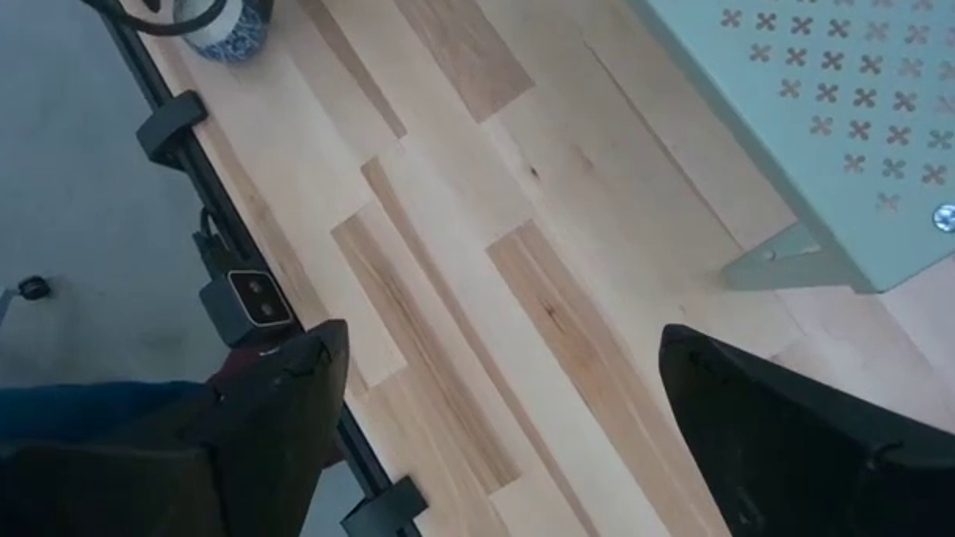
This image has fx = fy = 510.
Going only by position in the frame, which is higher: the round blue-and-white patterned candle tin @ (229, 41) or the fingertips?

the round blue-and-white patterned candle tin @ (229, 41)

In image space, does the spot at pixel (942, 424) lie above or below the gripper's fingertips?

below

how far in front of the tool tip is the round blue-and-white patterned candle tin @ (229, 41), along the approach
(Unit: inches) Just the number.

11.7

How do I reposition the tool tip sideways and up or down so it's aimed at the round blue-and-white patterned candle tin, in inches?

left 6.9 / up 2.9

